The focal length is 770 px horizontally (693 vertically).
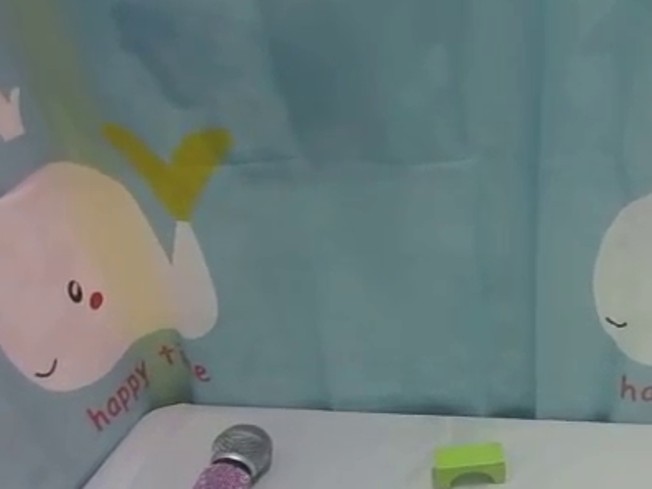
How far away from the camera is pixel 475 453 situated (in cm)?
65.4

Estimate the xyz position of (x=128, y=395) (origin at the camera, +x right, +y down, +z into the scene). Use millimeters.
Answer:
(-180, 162, 791)

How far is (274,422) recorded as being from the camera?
2.582ft

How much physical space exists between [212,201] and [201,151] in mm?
46

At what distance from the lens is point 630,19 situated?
0.540m

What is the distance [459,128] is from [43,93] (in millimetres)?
319

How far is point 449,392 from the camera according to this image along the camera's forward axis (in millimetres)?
737

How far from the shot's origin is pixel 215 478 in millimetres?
654

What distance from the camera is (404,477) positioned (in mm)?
671

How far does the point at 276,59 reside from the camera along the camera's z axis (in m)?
0.625

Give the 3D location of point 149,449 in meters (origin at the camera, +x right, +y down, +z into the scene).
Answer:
(-0.159, 0.213, 0.765)

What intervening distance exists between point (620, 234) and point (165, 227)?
38.7cm

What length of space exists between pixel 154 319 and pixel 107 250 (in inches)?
3.55

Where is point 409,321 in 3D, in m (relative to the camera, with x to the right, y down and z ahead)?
(0.075, 0.078, 0.701)

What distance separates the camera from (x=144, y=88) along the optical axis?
662 mm

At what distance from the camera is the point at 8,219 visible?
673 millimetres
